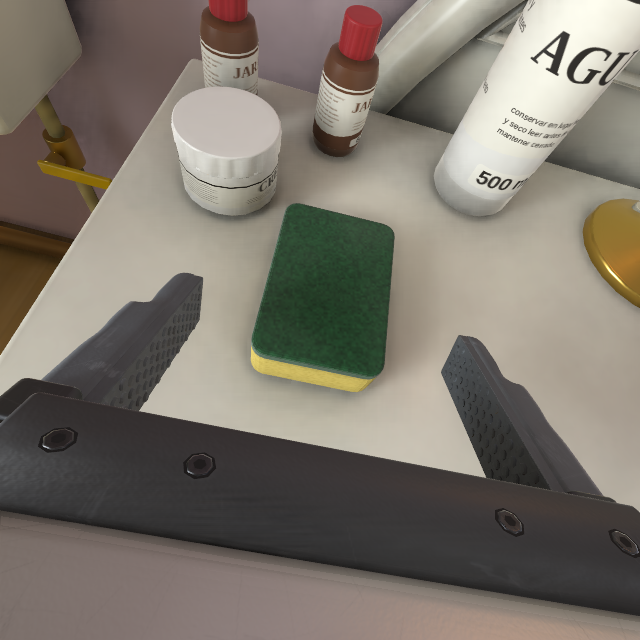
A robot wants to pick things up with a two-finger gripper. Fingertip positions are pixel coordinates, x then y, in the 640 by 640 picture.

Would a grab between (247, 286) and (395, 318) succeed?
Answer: Yes

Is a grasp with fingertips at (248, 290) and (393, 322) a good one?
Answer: Yes

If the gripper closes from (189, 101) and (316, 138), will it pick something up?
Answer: No

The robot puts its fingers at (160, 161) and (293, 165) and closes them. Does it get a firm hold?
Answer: Yes

